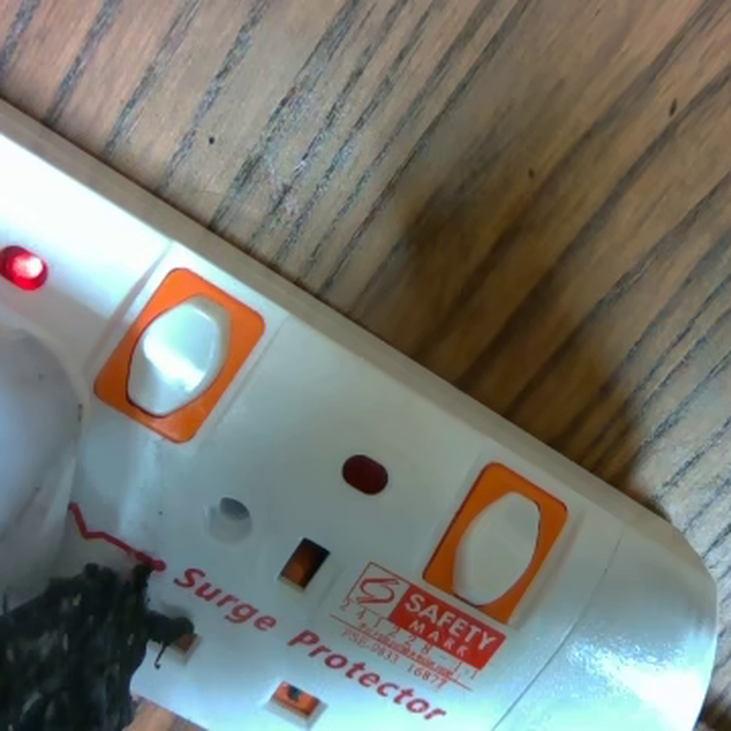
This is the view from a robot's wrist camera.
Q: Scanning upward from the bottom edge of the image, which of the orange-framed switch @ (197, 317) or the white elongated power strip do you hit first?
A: the white elongated power strip
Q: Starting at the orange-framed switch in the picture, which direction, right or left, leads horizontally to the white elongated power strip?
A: right
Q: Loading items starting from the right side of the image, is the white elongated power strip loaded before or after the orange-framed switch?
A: before
